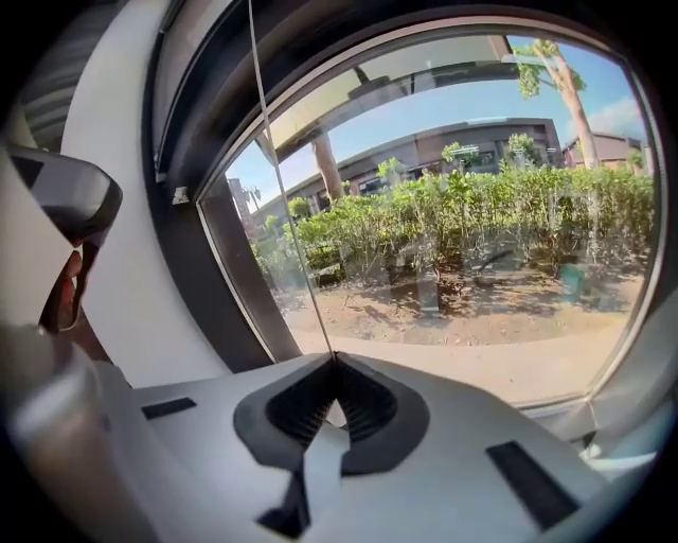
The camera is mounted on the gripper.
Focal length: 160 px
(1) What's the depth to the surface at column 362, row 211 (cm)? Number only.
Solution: 113.5
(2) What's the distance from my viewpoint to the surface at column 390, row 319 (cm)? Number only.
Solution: 89.2
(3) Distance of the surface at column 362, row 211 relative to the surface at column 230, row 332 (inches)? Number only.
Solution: 42.8
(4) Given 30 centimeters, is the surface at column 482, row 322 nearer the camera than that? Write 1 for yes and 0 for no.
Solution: 0
